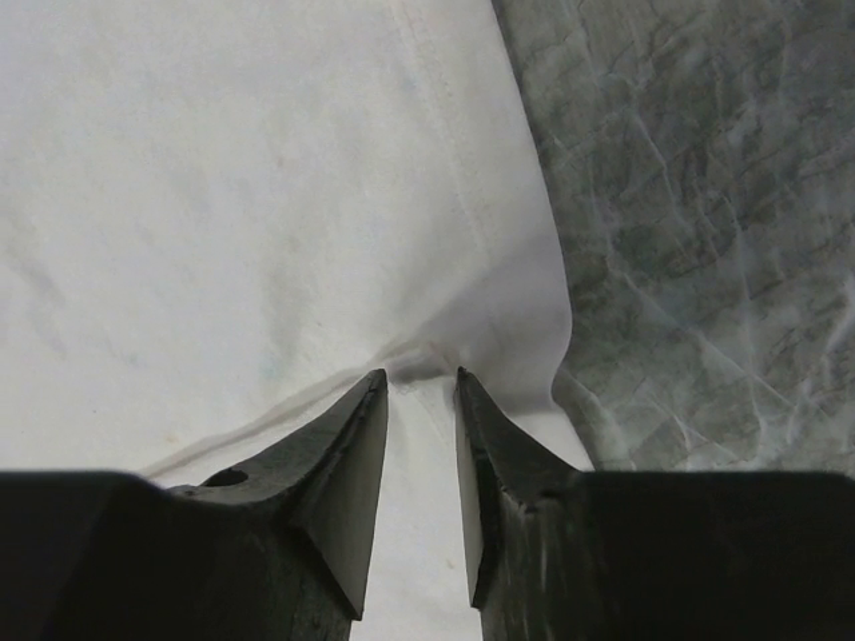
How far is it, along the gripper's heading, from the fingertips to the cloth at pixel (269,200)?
3.9 cm
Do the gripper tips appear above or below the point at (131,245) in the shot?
below
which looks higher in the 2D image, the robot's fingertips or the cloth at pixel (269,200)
the cloth at pixel (269,200)
